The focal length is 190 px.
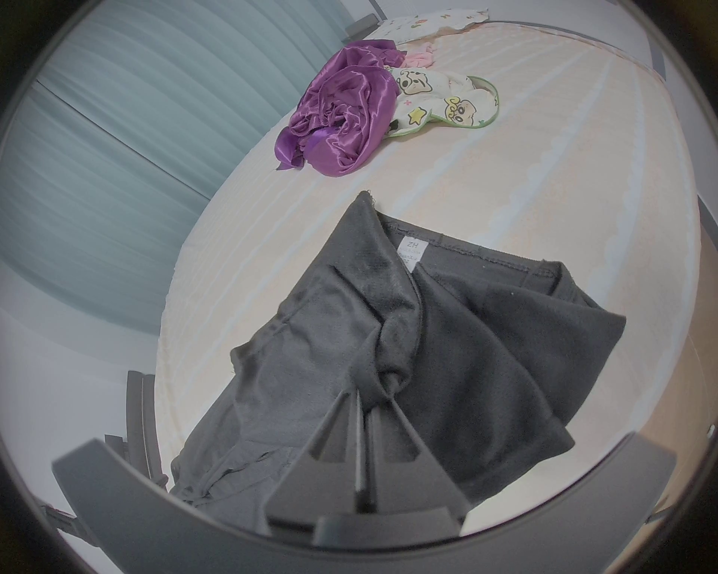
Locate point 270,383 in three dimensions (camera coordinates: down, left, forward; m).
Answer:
(0.079, 0.073, 0.141)

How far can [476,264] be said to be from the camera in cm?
11.1

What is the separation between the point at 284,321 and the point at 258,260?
0.452 feet

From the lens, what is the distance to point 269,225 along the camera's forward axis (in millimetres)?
278

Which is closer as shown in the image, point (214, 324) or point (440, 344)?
point (440, 344)

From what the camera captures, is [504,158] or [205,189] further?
[205,189]

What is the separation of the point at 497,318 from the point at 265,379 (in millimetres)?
171

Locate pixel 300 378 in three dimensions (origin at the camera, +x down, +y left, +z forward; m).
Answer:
(0.067, 0.043, 0.132)

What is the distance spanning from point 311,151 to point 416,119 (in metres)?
0.155

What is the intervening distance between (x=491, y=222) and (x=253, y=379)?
229 mm

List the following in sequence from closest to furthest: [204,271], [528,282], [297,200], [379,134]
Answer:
[528,282] < [379,134] < [297,200] < [204,271]

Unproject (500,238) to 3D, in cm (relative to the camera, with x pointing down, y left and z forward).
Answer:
(-3.2, -9.5, 10.9)

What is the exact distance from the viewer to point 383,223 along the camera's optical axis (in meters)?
0.159

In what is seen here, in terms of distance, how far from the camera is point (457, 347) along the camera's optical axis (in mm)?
93

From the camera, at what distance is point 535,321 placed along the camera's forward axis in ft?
0.240

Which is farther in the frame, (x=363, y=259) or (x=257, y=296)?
(x=257, y=296)

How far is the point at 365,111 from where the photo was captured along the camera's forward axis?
0.549 feet

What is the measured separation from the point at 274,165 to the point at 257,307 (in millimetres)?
393

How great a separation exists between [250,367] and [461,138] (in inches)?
11.88

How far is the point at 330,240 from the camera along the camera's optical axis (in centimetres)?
16.0

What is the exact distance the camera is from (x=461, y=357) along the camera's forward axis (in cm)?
9.1

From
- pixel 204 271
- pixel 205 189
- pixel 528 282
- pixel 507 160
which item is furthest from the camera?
pixel 205 189

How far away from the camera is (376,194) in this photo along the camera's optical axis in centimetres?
18.2
